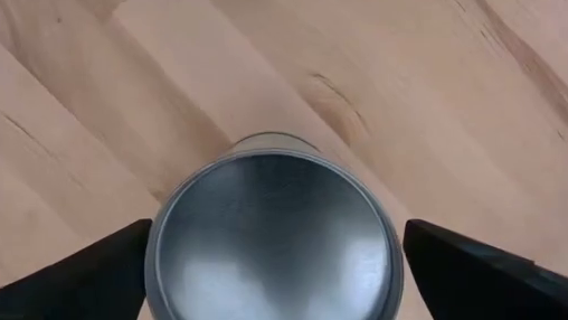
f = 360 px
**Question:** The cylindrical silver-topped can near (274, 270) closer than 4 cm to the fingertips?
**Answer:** yep

